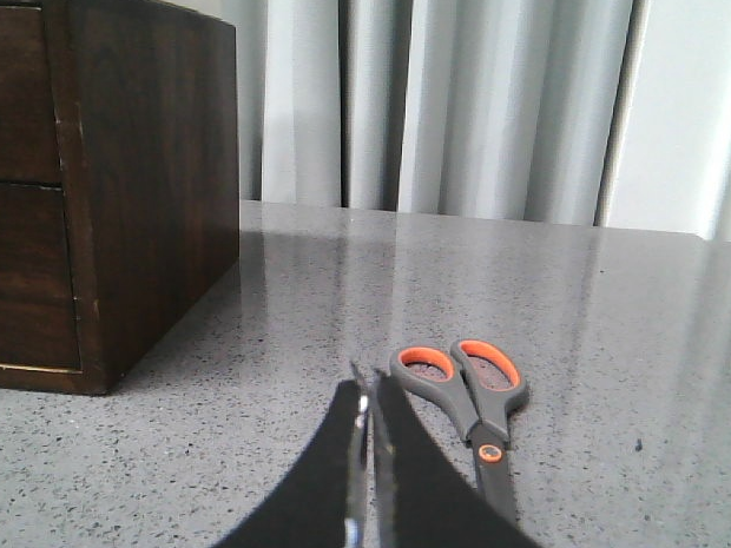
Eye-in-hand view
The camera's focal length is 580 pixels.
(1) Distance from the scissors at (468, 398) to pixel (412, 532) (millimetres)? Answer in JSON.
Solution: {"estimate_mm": 254}
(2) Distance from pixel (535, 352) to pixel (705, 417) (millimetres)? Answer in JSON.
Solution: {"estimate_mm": 104}
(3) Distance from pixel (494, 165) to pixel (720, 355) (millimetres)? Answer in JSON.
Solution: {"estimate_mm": 392}
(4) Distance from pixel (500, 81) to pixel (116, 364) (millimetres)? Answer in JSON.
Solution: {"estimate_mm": 550}
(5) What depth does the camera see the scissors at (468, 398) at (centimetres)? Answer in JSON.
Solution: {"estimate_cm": 31.2}
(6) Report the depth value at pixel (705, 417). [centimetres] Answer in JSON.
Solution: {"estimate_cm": 32.7}
